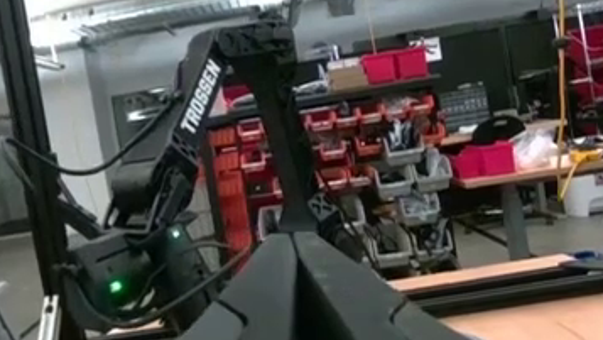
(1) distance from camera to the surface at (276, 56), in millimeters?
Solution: 656 mm
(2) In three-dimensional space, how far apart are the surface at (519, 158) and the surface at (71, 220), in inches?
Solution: 80.0 in
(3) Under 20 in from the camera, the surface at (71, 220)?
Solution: No
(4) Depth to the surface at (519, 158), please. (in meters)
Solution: 2.346 m
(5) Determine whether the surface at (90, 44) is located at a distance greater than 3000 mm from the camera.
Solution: Yes
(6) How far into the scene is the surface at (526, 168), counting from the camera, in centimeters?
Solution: 233.3 cm
